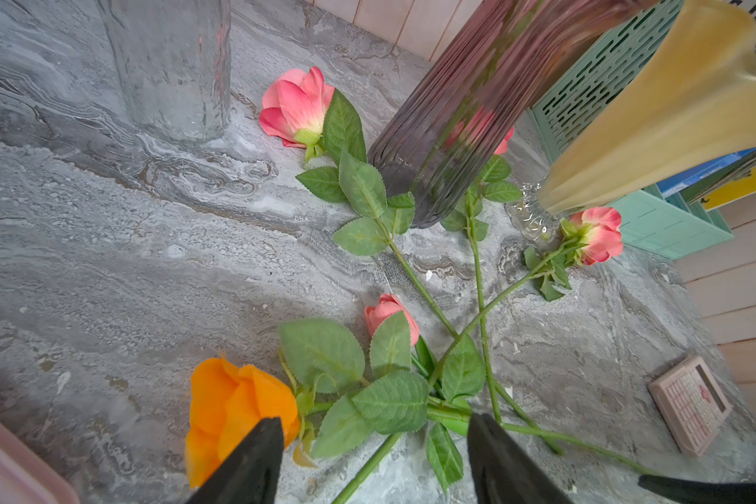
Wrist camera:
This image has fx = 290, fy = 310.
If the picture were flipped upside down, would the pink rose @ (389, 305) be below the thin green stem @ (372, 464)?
yes
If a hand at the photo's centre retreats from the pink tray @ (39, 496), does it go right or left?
right
